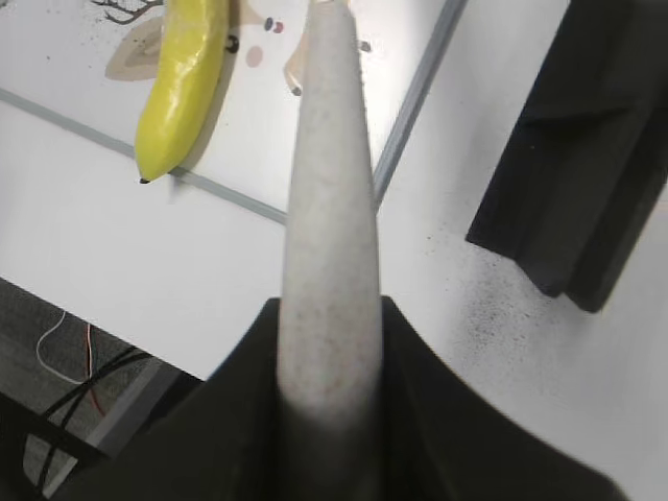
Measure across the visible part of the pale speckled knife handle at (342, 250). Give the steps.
Physical size ≈ 1.7 cm
Opposite edges: (286, 250), (377, 250)
Size in the image = 377 − 286 = 91 px
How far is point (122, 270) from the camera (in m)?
0.37
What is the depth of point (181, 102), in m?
0.31
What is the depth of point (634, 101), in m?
0.18
